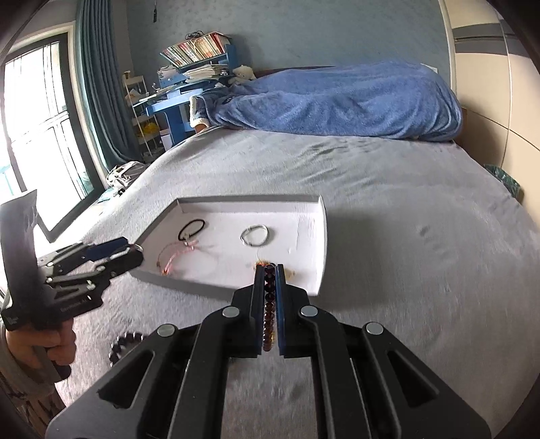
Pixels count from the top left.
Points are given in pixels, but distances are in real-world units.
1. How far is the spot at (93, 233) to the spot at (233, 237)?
Approx. 39.0 centimeters.
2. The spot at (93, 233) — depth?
Approx. 39.1 centimeters.
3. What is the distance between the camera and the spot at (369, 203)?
Approx. 36.7 centimeters.
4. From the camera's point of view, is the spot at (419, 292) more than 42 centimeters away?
No.
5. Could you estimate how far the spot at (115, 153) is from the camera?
Approx. 150.1 centimeters.
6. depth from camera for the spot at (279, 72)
Approx. 103.8 centimeters.
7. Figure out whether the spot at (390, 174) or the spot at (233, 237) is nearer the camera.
The spot at (233, 237).
